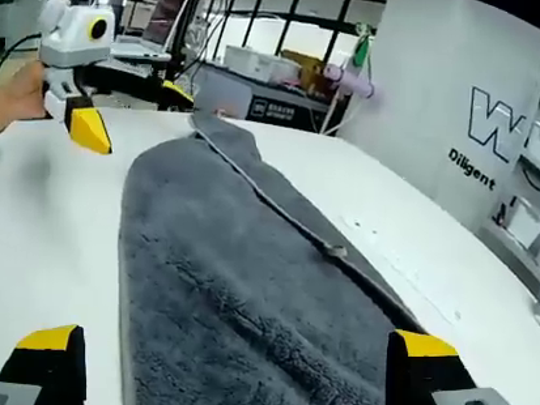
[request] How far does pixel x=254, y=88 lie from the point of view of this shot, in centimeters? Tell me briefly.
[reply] The z-distance from the camera to pixel x=254, y=88 is 202.4 centimeters.
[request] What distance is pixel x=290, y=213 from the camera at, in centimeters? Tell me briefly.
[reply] Pixel x=290, y=213 appears at a camera distance of 36.1 centimeters.
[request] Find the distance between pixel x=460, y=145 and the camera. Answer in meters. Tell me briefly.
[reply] From where the picture was taken, pixel x=460, y=145 is about 2.001 meters away.
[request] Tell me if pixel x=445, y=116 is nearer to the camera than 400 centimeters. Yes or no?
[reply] Yes
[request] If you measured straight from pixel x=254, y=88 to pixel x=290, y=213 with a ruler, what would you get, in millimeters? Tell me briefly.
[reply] From pixel x=254, y=88 to pixel x=290, y=213 it is 1899 millimeters.
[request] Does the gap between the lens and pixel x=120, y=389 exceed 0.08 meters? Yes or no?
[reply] Yes
